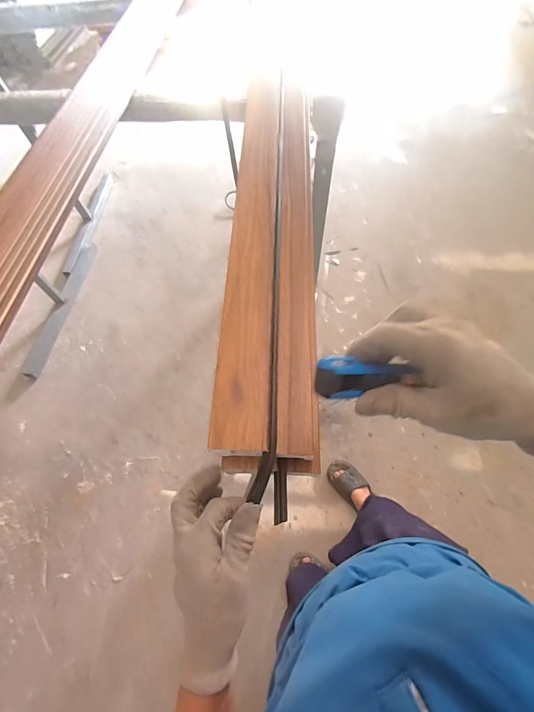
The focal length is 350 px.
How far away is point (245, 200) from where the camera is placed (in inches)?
18.58

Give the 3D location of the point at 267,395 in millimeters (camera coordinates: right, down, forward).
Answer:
(1, 39, 343)

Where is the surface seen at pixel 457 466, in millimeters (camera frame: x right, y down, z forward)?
(703, 408, 1272)

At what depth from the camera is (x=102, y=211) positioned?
1963mm

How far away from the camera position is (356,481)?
121.8 centimetres

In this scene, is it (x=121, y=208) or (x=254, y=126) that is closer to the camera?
(x=254, y=126)

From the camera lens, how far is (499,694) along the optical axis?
17.2 cm

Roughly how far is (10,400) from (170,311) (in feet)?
2.571

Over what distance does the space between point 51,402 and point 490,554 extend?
1758mm

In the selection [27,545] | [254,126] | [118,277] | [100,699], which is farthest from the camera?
[118,277]

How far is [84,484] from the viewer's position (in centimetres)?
130.1

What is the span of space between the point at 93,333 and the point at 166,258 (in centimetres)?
54.0

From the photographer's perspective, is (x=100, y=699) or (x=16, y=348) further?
(x=16, y=348)

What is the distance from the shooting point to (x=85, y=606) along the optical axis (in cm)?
112.5

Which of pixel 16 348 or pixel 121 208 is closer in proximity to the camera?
pixel 16 348

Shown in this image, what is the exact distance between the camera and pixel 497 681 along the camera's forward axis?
6.97 inches

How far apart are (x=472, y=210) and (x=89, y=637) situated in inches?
98.27

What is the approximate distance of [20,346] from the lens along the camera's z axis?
1563 millimetres

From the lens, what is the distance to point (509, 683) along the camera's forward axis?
17.4 centimetres

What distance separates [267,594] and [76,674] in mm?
615

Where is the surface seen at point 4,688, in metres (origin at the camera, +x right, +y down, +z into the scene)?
(-0.787, 0.996, 1.036)

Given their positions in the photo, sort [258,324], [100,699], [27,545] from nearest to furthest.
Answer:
1. [258,324]
2. [100,699]
3. [27,545]

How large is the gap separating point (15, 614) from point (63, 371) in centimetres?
88.4
